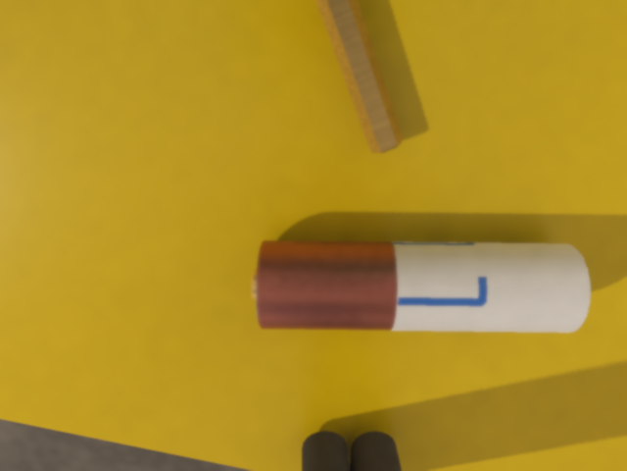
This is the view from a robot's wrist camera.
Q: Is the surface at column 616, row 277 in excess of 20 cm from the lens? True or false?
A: False.
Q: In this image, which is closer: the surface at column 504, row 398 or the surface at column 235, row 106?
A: The surface at column 235, row 106.
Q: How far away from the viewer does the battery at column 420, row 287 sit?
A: 7.2 cm.
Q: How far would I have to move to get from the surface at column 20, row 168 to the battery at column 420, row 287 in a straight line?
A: 6.7 cm.
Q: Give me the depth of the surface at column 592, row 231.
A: 8.3 cm.
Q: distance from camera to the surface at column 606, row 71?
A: 7.4 cm.
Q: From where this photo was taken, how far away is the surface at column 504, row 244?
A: 7.8 cm.
